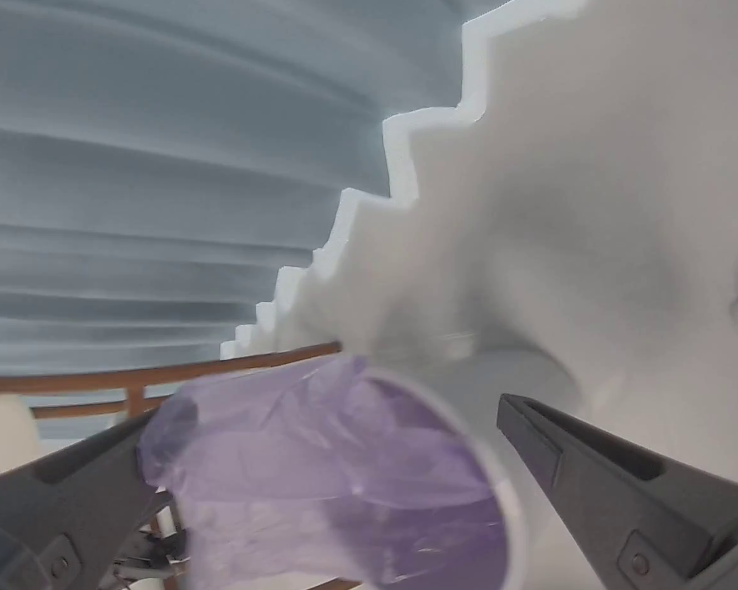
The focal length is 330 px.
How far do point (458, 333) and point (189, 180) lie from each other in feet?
1.465

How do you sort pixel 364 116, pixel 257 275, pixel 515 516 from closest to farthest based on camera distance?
1. pixel 515 516
2. pixel 364 116
3. pixel 257 275

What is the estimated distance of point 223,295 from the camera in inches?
27.36

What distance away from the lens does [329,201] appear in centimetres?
58.2

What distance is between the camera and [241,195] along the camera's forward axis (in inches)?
18.87

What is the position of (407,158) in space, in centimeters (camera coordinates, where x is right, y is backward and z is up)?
(6.6, -50.1, 22.1)

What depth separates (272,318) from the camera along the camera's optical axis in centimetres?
86.4

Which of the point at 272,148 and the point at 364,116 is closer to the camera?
the point at 272,148

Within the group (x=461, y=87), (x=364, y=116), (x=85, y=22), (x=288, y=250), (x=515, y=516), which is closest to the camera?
(x=515, y=516)

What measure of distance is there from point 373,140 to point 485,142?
0.172m

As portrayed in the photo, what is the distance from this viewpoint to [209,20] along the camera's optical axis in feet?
0.765

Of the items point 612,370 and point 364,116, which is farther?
point 364,116

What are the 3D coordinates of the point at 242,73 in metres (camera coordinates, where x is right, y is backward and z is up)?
(-0.155, -0.326, 0.268)

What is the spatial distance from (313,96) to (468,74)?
22.5cm

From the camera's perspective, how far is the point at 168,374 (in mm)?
455

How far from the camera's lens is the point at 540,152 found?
1.134 ft

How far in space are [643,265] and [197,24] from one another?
1.723 ft

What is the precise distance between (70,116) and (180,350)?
91.2 cm

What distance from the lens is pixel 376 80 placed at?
354 millimetres

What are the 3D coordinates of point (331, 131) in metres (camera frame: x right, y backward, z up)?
(-0.051, -0.415, 0.225)

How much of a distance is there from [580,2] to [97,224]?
2.315ft

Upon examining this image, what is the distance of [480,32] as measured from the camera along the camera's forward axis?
366 mm

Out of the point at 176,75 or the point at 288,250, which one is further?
the point at 288,250
